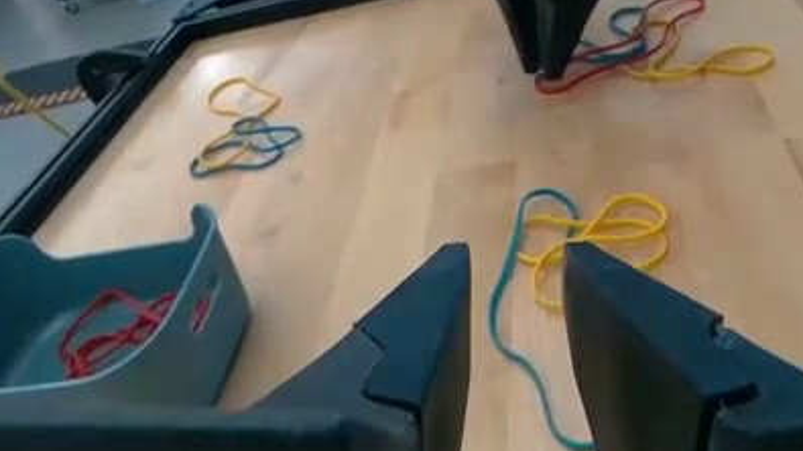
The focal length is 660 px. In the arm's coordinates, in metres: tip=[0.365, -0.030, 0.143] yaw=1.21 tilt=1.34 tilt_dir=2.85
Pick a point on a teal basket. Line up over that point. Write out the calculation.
Teal basket: pixel (45, 330)
Where the gripper would land: below the picture
Error right in the picture ≈ -0.285 m
Error up in the picture ≈ 0.171 m
Picture right, in the arm's axes = (cos(yaw), sin(yaw)) = (cos(1.21), sin(1.21)) = (0.353, 0.936)
Picture up, in the arm's axes = (-sin(yaw), cos(yaw)) = (-0.936, 0.353)
Move = error right × picture right + error up × picture up = -0.285 × (0.353, 0.936) + 0.171 × (-0.936, 0.353) = (-0.261, -0.206) m
New position = tip + move = (0.365, -0.030) + (-0.261, -0.206) = (0.104, -0.236) m
Length of the move = √((-0.261)² + (-0.206)²) = 0.333 m
Lined up before moving (within 0.02 m)? 0.333 ≥ 0.02, so no
